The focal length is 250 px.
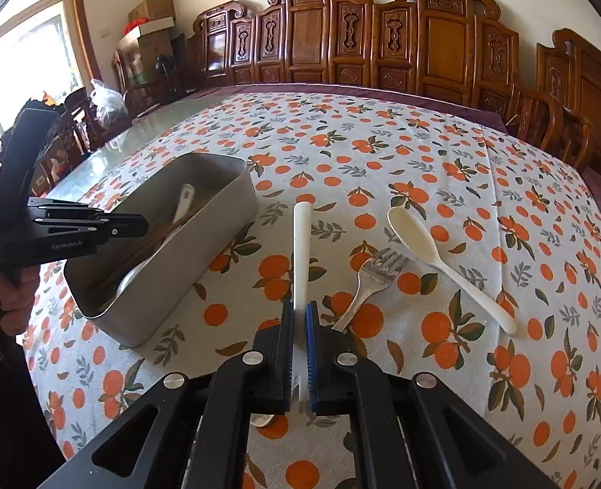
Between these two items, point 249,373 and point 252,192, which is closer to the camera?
point 249,373

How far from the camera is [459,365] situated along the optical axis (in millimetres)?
138

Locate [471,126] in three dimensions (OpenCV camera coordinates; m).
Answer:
(0.365, -0.252, 0.406)

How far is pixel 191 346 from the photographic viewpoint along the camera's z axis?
0.563ft

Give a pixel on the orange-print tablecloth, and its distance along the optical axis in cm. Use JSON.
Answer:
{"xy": [383, 154], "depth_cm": 32.8}

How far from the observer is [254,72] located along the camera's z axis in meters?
1.275

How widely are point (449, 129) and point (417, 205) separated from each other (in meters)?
0.276

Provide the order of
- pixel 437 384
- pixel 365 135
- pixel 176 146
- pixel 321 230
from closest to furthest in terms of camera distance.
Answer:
pixel 437 384 < pixel 321 230 < pixel 365 135 < pixel 176 146

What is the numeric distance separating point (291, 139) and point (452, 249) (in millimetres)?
294

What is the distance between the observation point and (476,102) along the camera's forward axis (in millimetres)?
782

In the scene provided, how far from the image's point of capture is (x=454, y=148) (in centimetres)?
33.6

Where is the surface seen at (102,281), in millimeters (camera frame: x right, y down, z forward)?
(-225, 41, 221)

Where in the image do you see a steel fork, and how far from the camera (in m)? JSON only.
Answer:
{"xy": [373, 282], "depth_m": 0.178}

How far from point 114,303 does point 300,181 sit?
23.7 centimetres

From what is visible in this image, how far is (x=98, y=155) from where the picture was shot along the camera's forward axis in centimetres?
57.8

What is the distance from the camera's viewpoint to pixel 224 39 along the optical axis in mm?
1229

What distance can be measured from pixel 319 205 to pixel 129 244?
22.6cm

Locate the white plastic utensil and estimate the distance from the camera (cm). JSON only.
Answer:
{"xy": [302, 253], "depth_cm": 15.1}

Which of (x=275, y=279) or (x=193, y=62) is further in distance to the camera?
(x=193, y=62)

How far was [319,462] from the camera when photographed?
11.0 centimetres

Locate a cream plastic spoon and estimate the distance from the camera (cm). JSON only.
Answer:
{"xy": [445, 261], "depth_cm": 19.9}
